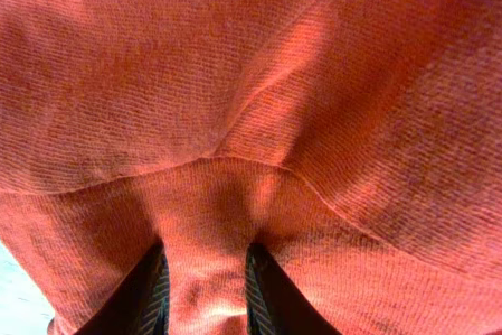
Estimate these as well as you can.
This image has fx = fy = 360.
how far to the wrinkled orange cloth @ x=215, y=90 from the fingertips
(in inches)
1.9
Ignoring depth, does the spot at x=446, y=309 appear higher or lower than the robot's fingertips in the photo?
lower
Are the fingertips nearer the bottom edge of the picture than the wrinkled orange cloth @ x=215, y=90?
yes
